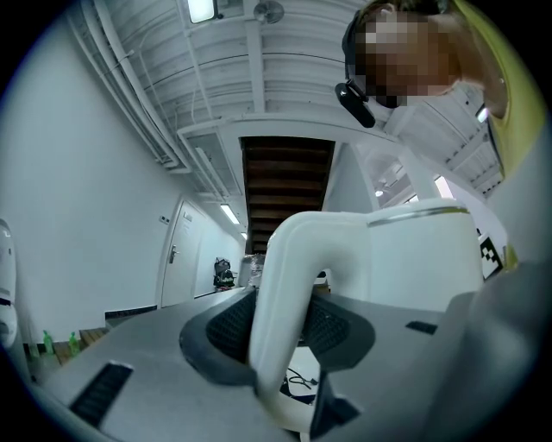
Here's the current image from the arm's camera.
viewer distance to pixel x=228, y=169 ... 228.5 cm.
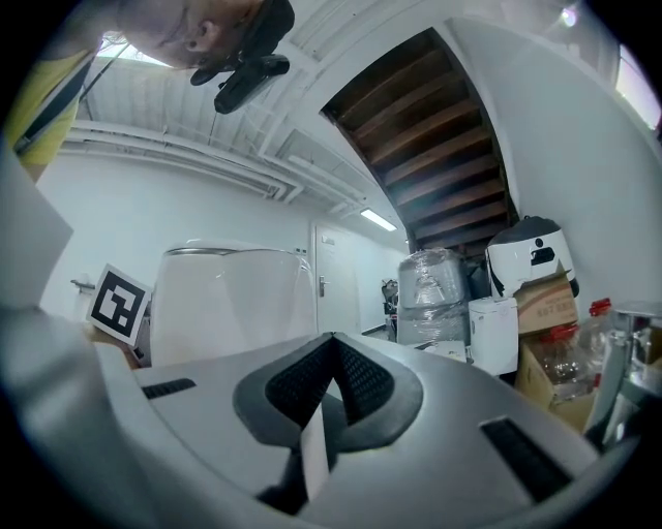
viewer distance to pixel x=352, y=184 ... 246.5 cm.
